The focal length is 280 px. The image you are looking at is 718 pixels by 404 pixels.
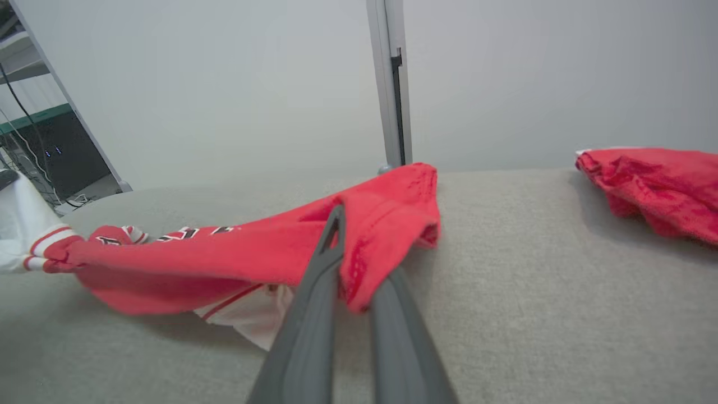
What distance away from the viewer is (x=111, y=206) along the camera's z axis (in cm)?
49.3

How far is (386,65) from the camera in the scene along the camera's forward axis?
0.581 m

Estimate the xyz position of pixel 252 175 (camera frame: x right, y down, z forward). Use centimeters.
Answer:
(-31.5, -6.7, 81.9)

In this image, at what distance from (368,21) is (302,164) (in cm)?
37.9

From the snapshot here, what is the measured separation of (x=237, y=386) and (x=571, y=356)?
7.94 inches

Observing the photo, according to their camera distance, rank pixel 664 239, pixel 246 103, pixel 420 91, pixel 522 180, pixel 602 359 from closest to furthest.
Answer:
pixel 602 359, pixel 664 239, pixel 522 180, pixel 420 91, pixel 246 103

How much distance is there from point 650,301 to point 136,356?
36.5 cm

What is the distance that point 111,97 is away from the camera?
0.794m

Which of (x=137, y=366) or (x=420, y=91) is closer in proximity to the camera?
(x=137, y=366)

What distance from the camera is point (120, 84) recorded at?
760 mm

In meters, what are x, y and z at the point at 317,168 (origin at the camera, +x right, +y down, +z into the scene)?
(-0.110, -0.080, 0.753)

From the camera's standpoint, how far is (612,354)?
148 mm

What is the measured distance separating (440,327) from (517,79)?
1.776 feet

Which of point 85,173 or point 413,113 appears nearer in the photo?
point 413,113

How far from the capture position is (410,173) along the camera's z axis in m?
0.324

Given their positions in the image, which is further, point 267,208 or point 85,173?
point 85,173

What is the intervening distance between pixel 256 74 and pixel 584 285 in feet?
2.333

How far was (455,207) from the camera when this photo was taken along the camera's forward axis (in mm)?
295

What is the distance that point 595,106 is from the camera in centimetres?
52.1

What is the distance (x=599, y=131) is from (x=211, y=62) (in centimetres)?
88.2

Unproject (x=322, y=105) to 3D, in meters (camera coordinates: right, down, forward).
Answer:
(-0.085, -0.221, 0.654)

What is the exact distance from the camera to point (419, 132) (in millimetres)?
636

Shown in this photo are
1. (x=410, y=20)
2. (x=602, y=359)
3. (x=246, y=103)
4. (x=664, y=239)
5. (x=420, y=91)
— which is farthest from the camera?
(x=246, y=103)
